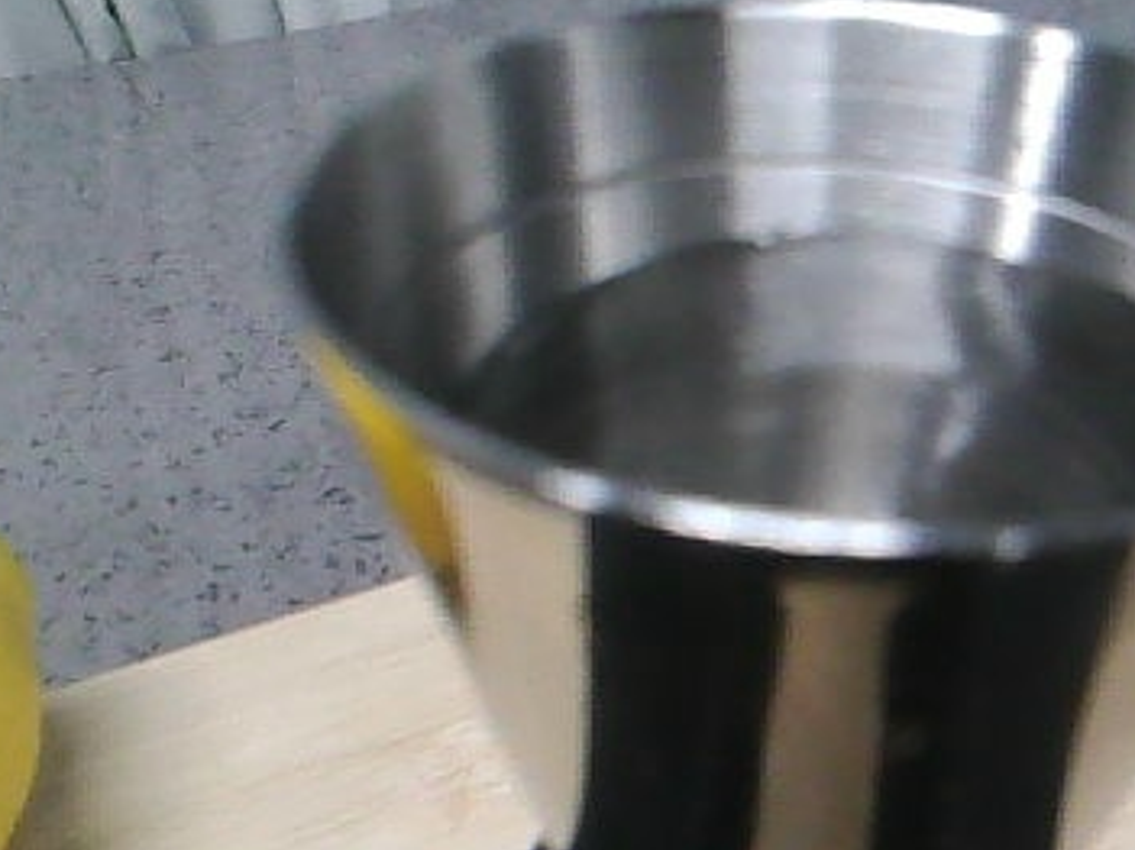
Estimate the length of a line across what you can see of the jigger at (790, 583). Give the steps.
Physical size ≈ 4.1 cm
Endpoints: (298, 282), (1123, 787)
Size in the image = sqrt((1123 - 298)^2 + (787 - 282)^2) = 967 px
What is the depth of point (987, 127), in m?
0.09
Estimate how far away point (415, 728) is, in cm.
23.8
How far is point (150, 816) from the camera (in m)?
0.22
